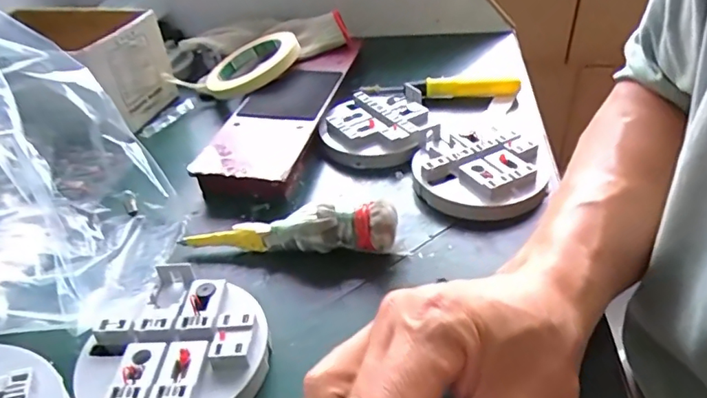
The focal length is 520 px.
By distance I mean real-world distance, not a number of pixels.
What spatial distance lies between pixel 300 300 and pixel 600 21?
1438mm

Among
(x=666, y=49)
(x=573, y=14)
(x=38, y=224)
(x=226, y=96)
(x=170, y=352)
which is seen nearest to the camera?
(x=170, y=352)

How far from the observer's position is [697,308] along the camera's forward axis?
0.794 feet

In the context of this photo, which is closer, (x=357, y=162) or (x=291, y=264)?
(x=291, y=264)

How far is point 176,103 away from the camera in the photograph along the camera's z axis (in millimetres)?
577

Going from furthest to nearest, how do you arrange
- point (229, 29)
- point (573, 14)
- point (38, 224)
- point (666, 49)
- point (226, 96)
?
point (573, 14) → point (229, 29) → point (226, 96) → point (38, 224) → point (666, 49)

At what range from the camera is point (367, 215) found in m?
0.350

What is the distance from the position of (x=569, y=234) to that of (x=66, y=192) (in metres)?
0.378

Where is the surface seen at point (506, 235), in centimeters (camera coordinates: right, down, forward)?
(10.9, 2.6, 37.3)

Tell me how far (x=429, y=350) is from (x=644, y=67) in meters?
0.261

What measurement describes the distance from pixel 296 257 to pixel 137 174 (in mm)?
165

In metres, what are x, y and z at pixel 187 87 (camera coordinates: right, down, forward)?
(-0.181, -0.121, 0.570)

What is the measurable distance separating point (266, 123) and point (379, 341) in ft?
0.972

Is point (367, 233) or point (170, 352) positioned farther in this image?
point (367, 233)

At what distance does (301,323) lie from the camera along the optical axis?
0.319m

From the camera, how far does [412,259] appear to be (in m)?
0.359

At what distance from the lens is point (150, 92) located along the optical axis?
54.2cm

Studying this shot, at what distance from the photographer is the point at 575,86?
1522mm

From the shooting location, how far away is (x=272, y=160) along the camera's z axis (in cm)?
42.8

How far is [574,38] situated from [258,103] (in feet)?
4.070

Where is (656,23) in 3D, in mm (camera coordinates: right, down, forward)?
(188, -109, 326)

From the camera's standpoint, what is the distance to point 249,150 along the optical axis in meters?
0.437

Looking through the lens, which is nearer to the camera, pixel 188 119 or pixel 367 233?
pixel 367 233
